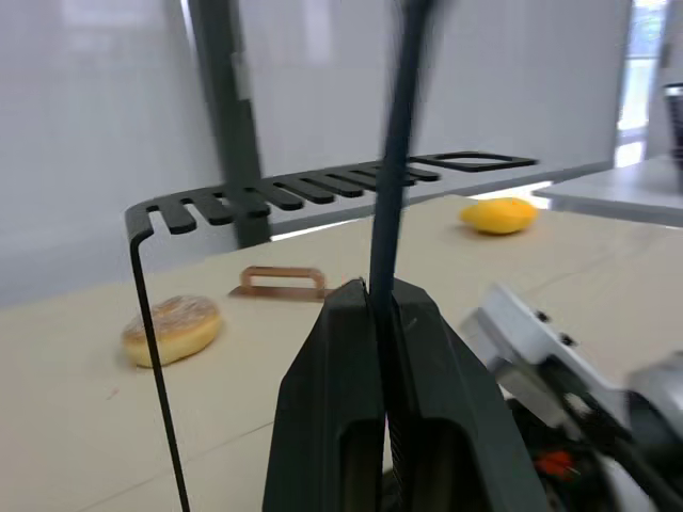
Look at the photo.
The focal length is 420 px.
How far into the scene is point (527, 357), counting from the camera? Answer in a sentence.
Answer: The camera is 6.7 in from point (527, 357).
What's the z-distance of point (497, 310) from the camera? Tell me briefly.
Answer: Somewhere near 7.3 in.
Say whether point (170, 20) is located less than 10 in from the camera that shot this.
Answer: no
